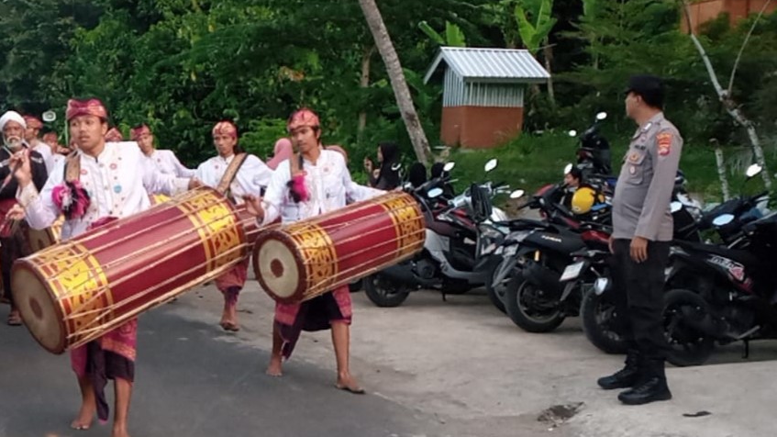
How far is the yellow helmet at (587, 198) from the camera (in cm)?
798.4
